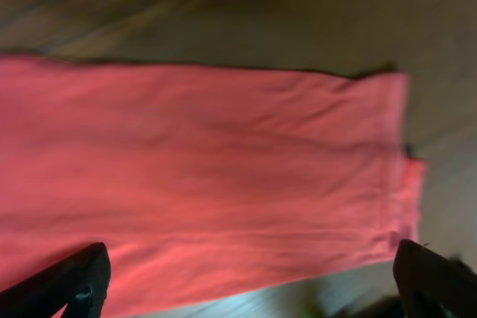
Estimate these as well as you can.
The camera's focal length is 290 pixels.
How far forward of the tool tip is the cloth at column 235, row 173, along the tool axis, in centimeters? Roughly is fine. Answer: approx. 16cm
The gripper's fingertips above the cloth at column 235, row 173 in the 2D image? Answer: no
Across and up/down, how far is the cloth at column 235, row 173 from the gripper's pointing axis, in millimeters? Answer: left by 14mm, down by 49mm
